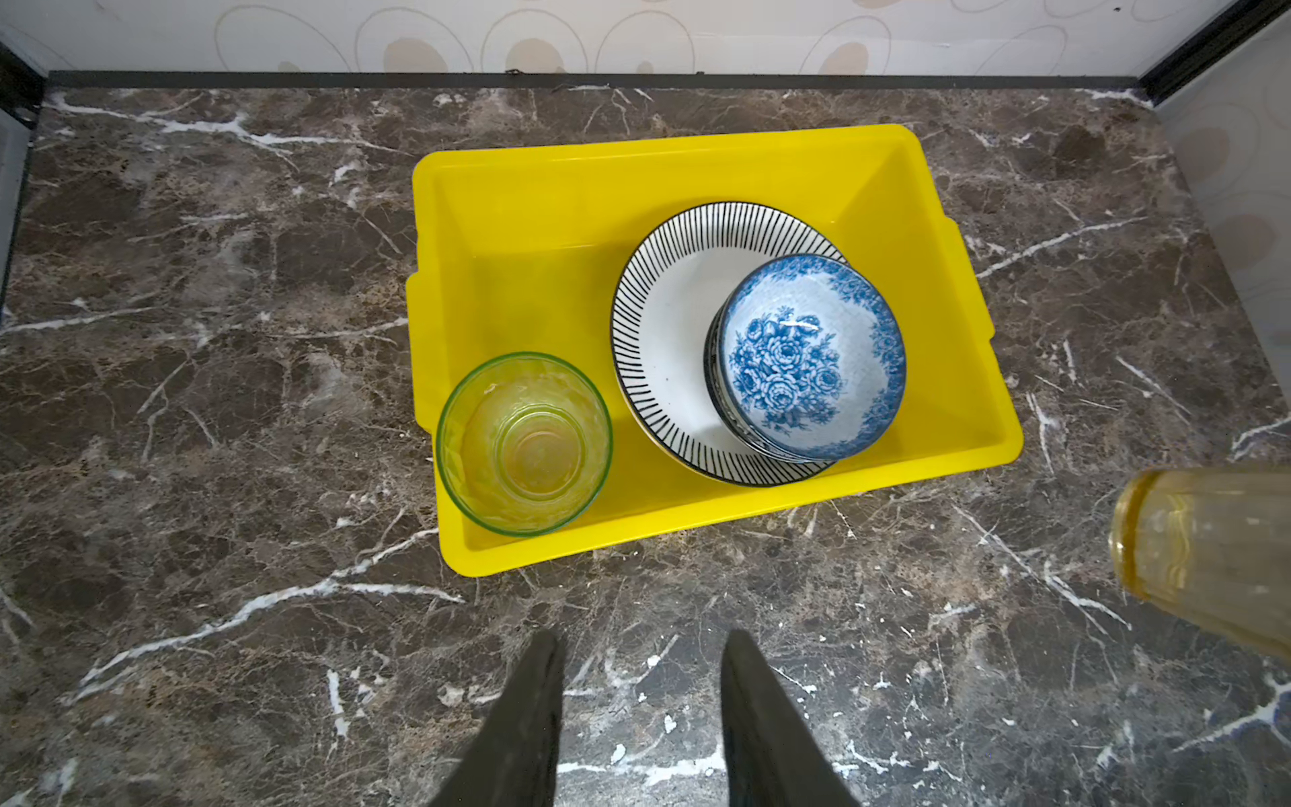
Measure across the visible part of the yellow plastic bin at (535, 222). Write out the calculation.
Physical span ≈ 37.6 cm
Edge pixels: (412, 374), (966, 255)
Span in pixels = sqrt((966 - 412)^2 + (374 - 255)^2) = 567 px
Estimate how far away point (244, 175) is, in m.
0.371
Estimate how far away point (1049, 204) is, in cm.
47.5
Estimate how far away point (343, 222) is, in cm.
37.2
